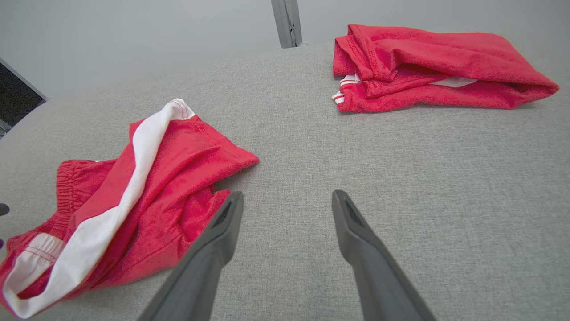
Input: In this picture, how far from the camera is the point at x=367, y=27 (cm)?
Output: 28.8
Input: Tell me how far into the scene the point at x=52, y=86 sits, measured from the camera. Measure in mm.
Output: 801
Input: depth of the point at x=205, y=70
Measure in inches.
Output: 15.5
